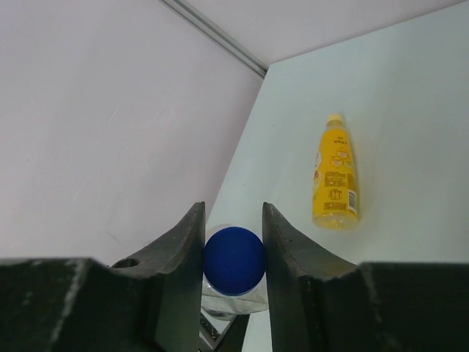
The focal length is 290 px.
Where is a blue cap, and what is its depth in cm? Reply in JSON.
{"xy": [233, 252], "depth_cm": 12.5}
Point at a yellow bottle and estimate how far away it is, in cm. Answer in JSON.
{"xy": [335, 191], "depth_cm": 43.9}
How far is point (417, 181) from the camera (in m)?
0.408
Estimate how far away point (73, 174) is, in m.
0.670
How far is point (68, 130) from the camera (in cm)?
65.4
